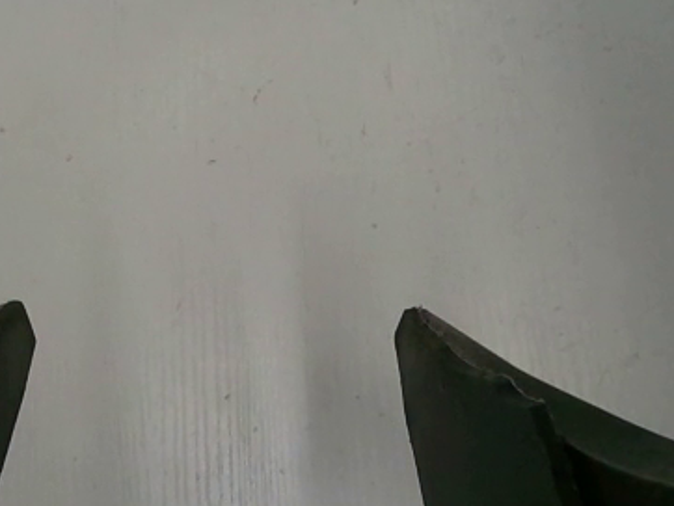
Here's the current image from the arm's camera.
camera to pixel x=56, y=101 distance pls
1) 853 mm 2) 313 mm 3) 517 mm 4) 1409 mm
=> 2
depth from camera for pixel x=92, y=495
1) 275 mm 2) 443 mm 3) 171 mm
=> 1
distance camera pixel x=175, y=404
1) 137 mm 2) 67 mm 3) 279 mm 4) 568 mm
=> 3
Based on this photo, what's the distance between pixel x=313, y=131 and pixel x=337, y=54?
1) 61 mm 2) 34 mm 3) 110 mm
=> 2
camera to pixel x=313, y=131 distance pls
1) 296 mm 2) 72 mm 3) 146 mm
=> 1
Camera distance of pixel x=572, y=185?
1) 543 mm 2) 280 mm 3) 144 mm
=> 2
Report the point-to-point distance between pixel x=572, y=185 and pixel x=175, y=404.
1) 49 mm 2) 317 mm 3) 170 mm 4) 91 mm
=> 3
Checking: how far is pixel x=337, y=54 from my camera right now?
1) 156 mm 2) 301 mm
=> 2
